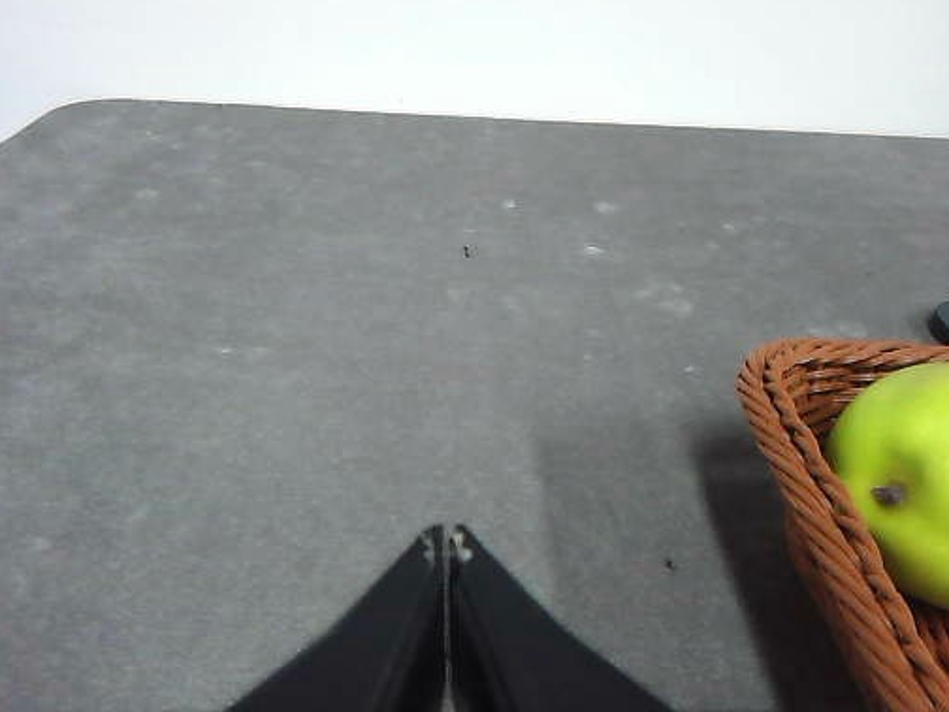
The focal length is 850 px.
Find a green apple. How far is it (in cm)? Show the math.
Position in the image: (932, 447)
Edges: (931, 364), (931, 601)
Apparent span = 601 - 364 = 237 px
Real span ~ 7.0 cm
Depth = focal length * real span / apparent span = 850 * 7.0 / 237 = 25.1 cm
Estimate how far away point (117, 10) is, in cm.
68.9
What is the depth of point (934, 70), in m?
0.713
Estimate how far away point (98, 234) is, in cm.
50.7
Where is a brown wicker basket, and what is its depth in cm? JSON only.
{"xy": [932, 667], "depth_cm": 18.9}
